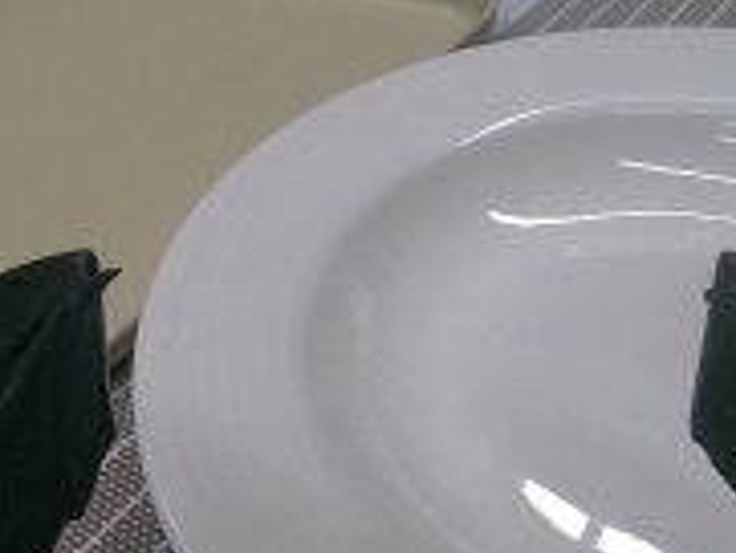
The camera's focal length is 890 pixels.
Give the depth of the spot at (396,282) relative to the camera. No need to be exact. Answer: ~20 centimetres
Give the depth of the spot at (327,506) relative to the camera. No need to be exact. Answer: ~14 centimetres
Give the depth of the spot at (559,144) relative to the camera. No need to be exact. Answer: ~23 centimetres
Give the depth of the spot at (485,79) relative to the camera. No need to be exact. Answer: ~24 centimetres
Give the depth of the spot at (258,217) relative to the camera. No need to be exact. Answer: ~20 centimetres
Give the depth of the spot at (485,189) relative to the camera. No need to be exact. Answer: ~22 centimetres
